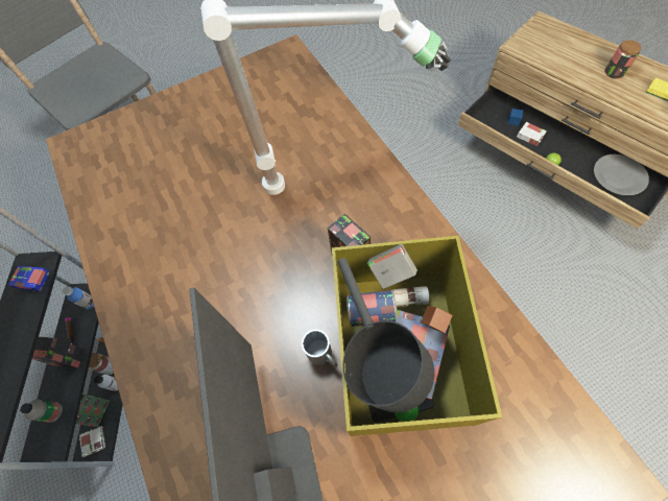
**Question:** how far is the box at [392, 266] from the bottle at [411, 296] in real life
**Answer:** 16.2 cm

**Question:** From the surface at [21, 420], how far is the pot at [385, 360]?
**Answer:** 166.2 cm

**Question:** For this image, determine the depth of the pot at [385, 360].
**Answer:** 91.7 cm

